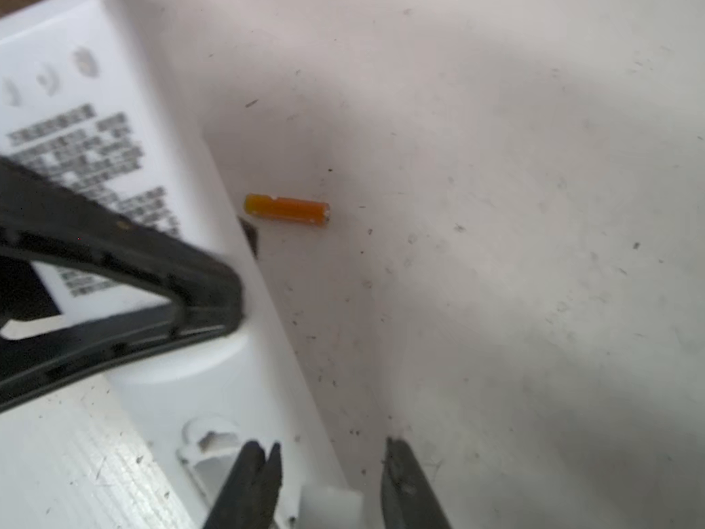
[INFO] distance from camera to the spot at (x=365, y=272): 214 mm
[INFO] the spot at (x=556, y=491) depth (from camera): 178 mm
[INFO] distance from camera to the spot at (x=236, y=469): 87 mm
[INFO] camera range to the spot at (x=442, y=424): 190 mm
